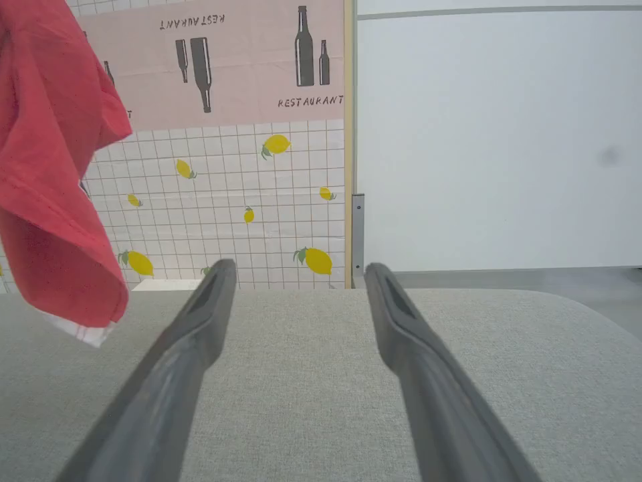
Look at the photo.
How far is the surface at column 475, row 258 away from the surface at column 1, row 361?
Taking depth into account, the surface at column 475, row 258 and the surface at column 1, row 361 are 121.5 cm apart.
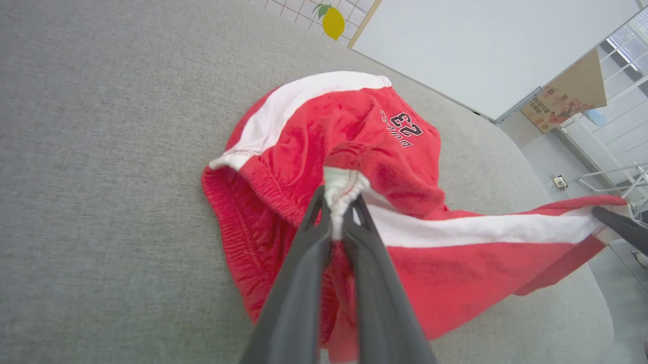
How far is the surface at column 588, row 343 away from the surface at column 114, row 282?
Taking depth into account, the surface at column 588, row 343 and the surface at column 114, row 282 are 51.6 cm apart.
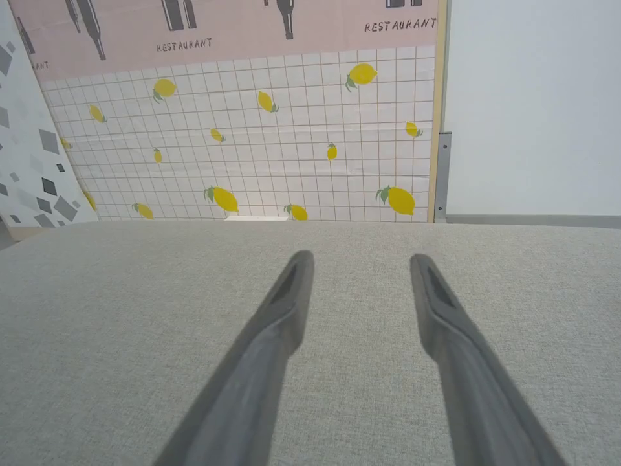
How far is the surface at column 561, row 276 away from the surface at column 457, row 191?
Taking depth into account, the surface at column 561, row 276 and the surface at column 457, row 191 are 78.4 cm apart.
